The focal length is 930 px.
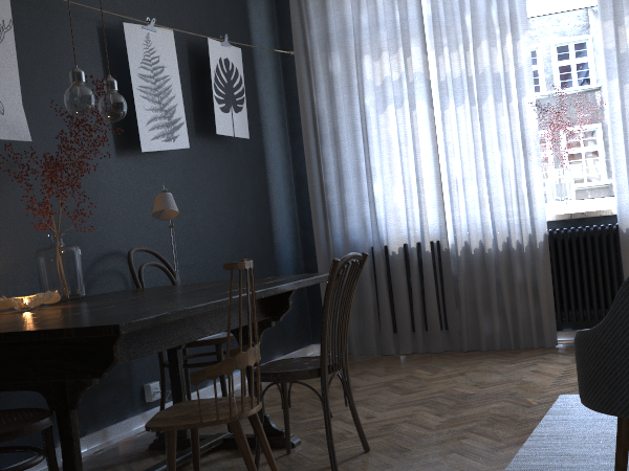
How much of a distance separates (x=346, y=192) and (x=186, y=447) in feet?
8.58

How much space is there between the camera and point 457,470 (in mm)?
3321

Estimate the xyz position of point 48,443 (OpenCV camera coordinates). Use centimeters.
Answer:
(-81, 64, 291)

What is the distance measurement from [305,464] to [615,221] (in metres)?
3.02

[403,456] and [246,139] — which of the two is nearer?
[403,456]

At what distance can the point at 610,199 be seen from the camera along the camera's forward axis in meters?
5.94

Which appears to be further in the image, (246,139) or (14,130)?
(246,139)

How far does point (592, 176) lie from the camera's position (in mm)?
6009

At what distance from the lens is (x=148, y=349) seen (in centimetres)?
316

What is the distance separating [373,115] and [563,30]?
1.36m

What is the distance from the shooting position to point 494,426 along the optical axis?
3909 mm

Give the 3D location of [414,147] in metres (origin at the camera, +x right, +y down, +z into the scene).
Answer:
(0.66, -0.58, 6.07)

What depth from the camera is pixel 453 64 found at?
19.4 ft

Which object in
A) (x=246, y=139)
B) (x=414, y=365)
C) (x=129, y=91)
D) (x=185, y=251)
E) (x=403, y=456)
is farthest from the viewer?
(x=246, y=139)

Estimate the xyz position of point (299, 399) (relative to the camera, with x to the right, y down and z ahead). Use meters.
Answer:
(-0.08, 0.89, 5.05)

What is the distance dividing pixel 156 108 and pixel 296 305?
2.04 meters

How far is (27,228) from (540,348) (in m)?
3.25

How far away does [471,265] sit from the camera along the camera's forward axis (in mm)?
5981

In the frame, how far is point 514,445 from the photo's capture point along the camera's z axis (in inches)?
140

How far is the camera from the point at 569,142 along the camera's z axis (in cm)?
589

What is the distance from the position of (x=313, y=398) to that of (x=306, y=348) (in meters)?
1.52

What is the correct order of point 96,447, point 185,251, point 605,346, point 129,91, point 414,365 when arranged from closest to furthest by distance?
point 605,346, point 96,447, point 129,91, point 185,251, point 414,365

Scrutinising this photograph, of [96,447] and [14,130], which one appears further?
[96,447]
